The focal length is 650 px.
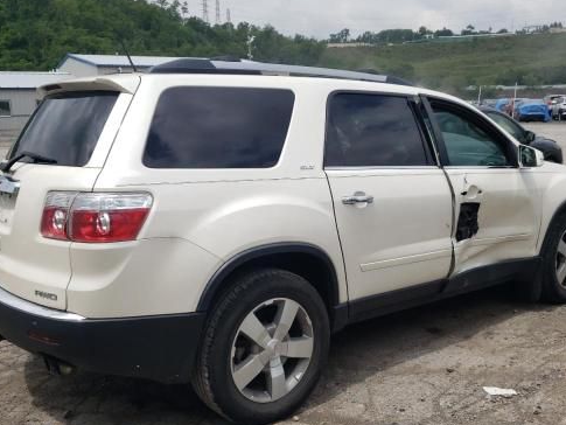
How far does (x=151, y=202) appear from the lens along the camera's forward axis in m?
3.01

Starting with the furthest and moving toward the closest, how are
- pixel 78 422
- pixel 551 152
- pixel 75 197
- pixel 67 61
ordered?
pixel 67 61 → pixel 551 152 → pixel 78 422 → pixel 75 197

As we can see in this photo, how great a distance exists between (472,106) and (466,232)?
3.34 ft

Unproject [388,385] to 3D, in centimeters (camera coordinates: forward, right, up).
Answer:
(393, 63, -105)

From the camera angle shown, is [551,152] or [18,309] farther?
[551,152]

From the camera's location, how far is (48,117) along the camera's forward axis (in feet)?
12.3

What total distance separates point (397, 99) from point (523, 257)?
1.69 m

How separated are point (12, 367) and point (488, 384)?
3.03 metres

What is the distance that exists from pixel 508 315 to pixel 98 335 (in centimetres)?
347

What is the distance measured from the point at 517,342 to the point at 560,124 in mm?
34537

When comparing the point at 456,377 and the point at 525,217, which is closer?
the point at 456,377

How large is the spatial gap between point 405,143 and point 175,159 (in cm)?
171

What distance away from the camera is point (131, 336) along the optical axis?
3.00 meters

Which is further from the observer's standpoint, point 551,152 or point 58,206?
point 551,152

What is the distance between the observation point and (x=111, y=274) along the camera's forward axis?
9.69 ft

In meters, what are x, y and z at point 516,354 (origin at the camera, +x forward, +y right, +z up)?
(4.39, 1.58, -0.96)

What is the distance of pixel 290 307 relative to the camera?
3.45 m

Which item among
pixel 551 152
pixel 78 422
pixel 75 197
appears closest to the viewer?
pixel 75 197

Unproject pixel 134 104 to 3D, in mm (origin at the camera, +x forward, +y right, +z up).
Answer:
(3172, -716, 522)

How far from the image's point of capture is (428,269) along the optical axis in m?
4.23

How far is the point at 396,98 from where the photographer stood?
4289 mm

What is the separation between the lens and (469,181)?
14.7 ft

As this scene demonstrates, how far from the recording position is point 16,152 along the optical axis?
385cm
